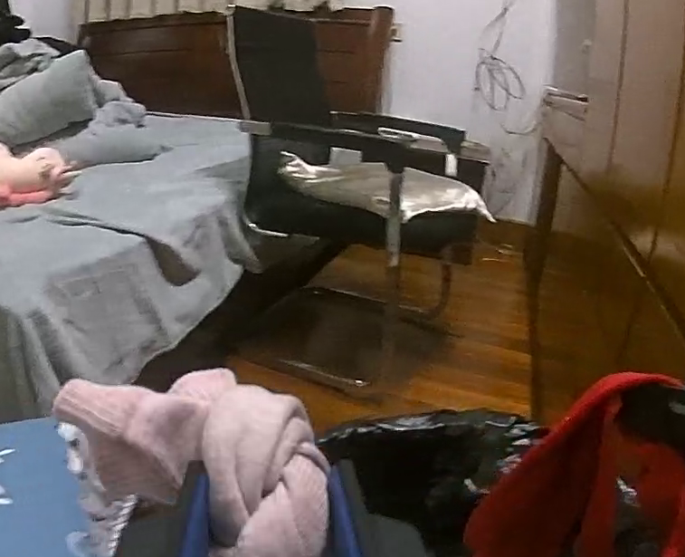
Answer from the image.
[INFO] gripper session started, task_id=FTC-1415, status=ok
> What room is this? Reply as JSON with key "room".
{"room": "bedroom"}
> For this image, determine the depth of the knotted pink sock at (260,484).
0.11 m
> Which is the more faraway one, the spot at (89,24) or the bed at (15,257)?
The spot at (89,24)
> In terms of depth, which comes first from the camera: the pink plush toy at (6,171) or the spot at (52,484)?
The spot at (52,484)
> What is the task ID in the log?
FTC-1415
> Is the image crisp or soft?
Rather soft
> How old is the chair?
Can't tell from the photo
